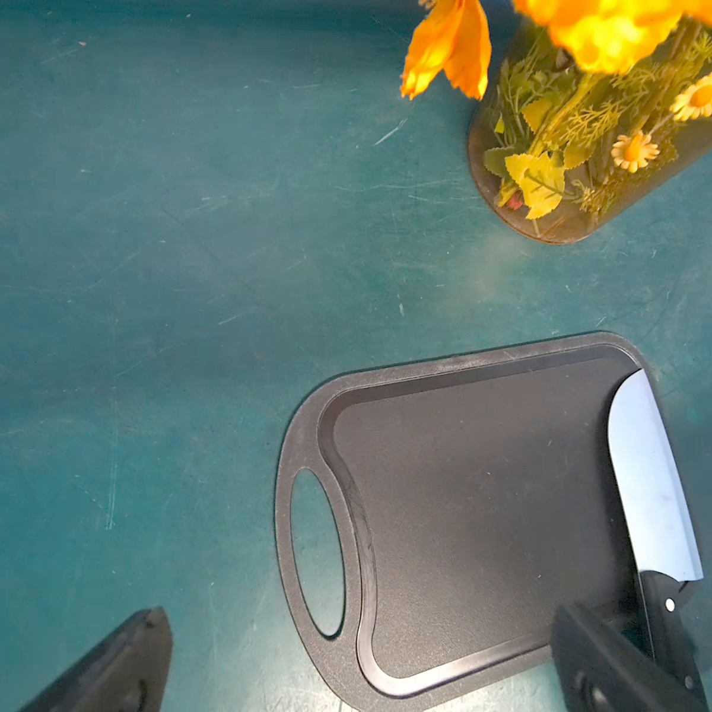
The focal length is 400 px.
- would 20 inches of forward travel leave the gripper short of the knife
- no
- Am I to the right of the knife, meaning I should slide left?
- no
